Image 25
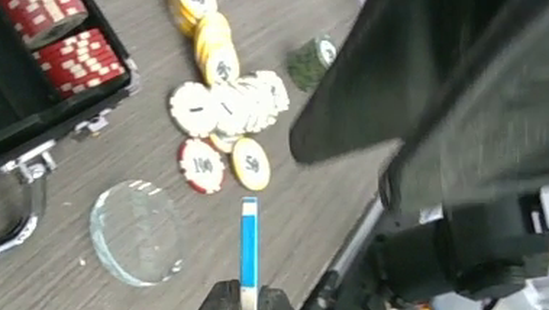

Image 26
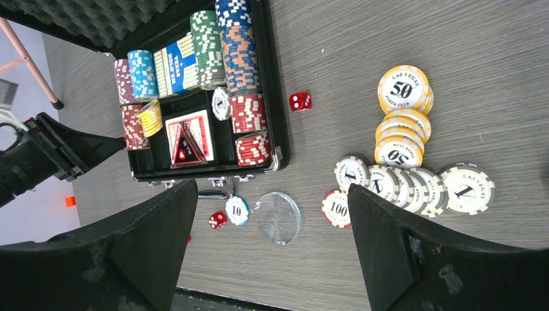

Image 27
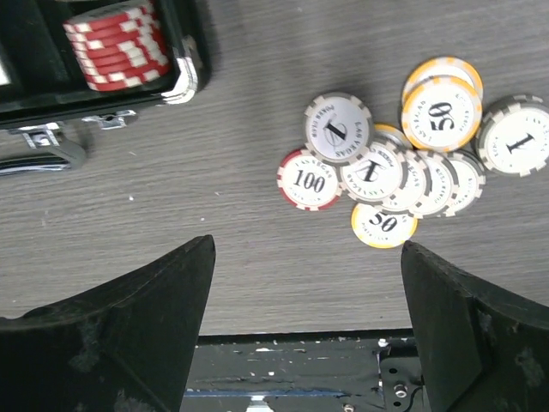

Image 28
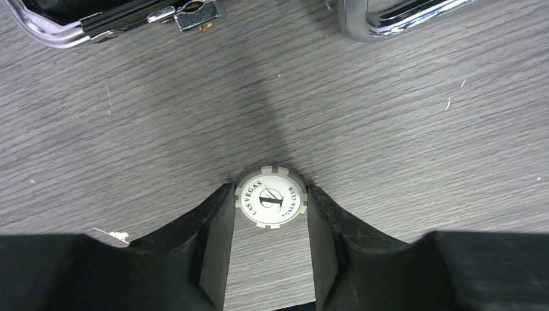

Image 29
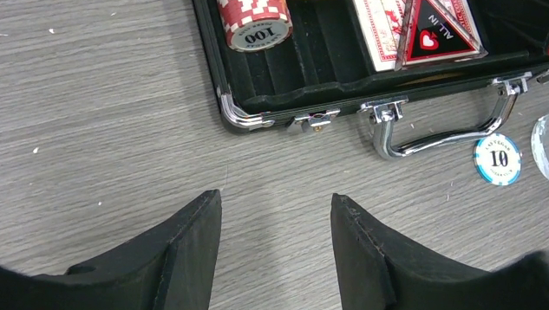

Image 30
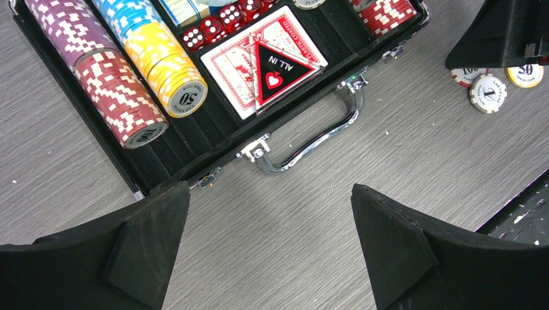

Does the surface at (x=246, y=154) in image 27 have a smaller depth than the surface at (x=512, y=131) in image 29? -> yep
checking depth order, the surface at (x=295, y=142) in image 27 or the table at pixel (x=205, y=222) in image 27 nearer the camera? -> the surface at (x=295, y=142) in image 27
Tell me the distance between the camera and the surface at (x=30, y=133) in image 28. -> approximately 13.5 centimeters
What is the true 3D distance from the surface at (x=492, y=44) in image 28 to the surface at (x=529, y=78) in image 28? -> approximately 2.6 centimeters
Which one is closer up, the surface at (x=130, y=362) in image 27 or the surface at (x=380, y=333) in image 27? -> the surface at (x=130, y=362) in image 27
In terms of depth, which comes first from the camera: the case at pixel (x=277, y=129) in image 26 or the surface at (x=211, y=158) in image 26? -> the case at pixel (x=277, y=129) in image 26
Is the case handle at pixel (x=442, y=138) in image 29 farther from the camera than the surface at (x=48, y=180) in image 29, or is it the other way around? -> the case handle at pixel (x=442, y=138) in image 29
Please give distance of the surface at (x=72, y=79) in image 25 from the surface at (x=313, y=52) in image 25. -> approximately 27.0 centimeters
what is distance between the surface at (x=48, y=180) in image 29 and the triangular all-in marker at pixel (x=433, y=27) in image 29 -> approximately 25.4 centimeters
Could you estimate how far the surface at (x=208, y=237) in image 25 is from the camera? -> approximately 41.2 centimeters
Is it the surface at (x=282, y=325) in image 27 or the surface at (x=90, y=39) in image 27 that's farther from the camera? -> the surface at (x=282, y=325) in image 27
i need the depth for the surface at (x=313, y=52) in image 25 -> approximately 55.3 centimeters
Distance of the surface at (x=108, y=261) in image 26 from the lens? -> approximately 7.3 centimeters
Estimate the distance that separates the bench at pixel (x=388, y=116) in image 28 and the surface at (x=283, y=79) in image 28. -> approximately 5.3 centimeters
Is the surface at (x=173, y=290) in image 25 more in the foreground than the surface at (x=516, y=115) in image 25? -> nope
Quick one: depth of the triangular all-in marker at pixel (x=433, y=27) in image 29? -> approximately 24.7 centimeters
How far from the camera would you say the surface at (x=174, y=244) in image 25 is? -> approximately 37.6 centimeters
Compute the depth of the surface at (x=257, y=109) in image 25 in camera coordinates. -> approximately 48.2 centimeters
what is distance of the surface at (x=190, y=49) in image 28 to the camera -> approximately 11.7 centimeters
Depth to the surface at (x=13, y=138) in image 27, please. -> approximately 25.4 centimeters
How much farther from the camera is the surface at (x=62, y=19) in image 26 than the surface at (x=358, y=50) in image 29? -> 12.9 centimeters
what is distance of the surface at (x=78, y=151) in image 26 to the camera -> approximately 41.5 centimeters
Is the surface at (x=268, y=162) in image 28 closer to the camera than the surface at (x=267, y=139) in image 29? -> yep
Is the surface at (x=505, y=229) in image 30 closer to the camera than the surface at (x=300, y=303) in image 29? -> nope
